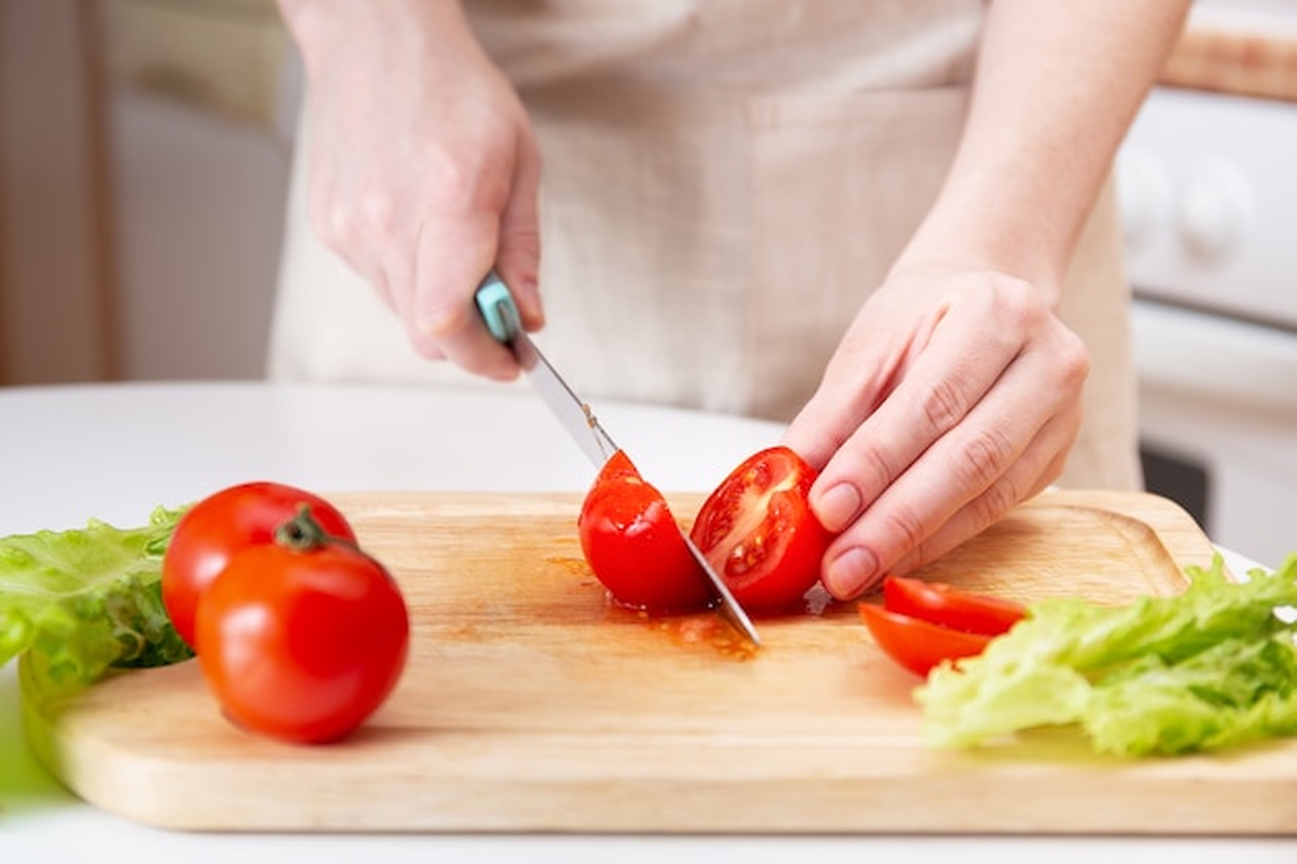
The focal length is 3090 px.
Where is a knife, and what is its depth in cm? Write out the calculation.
Position in the image: (585, 425)
Endpoints: (477, 289), (759, 641)
Size in the image = √((759 - 477)² + (641 - 289)²) = 451 px
True size ≈ 14.7 cm
Distance from the camera = focal length · true size / size in the image = 3090 · 14.7 / 451 = 100.7 cm
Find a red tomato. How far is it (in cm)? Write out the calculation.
Position in the image: (303, 637)
Endpoints: (241, 726), (359, 550)
Size in the image = √((359 - 241)² + (726 - 550)²) = 212 px
True size ≈ 5.5 cm
Distance from the camera = focal length · true size / size in the image = 3090 · 5.5 / 212 = 80.2 cm
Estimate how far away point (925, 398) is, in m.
0.94
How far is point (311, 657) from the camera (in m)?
0.80
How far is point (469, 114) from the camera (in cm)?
104.8
